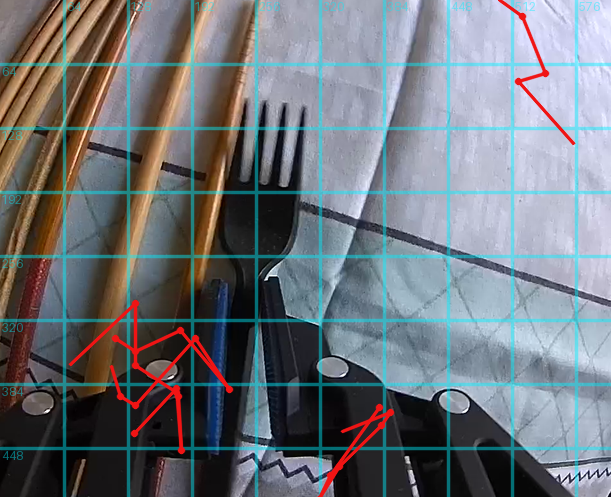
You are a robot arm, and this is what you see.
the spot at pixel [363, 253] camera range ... 13.9cm.
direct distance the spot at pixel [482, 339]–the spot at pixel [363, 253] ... 6.2cm.
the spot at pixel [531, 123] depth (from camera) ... 15.2cm.
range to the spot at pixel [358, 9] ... 14.3cm.
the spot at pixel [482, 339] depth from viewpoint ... 14.4cm.
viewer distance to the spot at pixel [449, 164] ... 14.5cm.
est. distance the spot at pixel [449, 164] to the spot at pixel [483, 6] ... 8.8cm.
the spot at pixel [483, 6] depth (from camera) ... 15.2cm.
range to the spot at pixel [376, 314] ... 13.8cm.
